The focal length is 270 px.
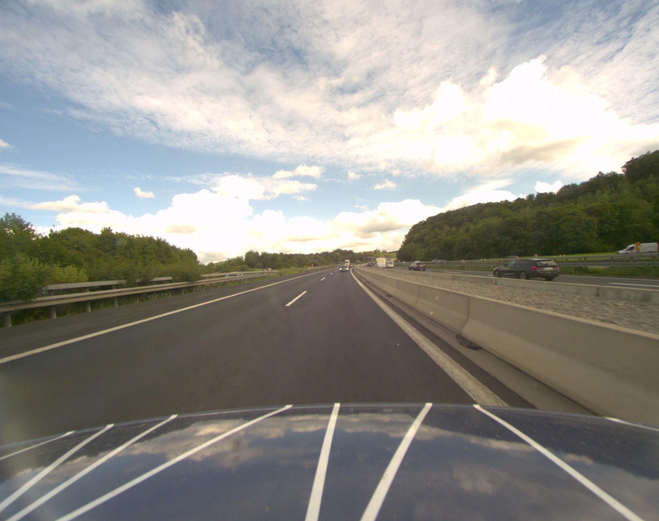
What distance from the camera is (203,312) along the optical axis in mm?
10548

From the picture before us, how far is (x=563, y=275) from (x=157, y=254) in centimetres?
7750

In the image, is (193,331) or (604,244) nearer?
(193,331)

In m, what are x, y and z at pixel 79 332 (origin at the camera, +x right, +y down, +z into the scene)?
(-6.93, 2.01, 7.71)

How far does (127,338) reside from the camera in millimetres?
6839

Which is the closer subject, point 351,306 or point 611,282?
point 351,306

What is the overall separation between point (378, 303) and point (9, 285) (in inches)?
477

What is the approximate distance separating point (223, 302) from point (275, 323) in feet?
20.3

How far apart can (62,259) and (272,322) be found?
46.7 m

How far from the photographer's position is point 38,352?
5.87 m

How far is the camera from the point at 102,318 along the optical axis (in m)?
9.81

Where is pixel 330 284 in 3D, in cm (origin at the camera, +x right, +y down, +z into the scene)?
(15, 200, 2207)

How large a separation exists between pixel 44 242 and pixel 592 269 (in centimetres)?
5640

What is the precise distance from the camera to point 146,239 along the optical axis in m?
62.8

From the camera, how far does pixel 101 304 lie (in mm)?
12269

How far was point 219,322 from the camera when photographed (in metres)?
8.46

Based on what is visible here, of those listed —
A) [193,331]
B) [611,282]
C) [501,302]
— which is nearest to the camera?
[501,302]

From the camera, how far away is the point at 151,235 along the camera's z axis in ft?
228

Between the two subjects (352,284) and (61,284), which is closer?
(61,284)

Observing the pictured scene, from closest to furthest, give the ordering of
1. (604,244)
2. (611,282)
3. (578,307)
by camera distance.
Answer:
(578,307), (611,282), (604,244)

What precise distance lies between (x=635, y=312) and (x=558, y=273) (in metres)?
12.2

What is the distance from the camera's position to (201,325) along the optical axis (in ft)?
26.7

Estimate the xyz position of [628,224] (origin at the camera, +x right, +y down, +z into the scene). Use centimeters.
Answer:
(8150, -984, 7146)
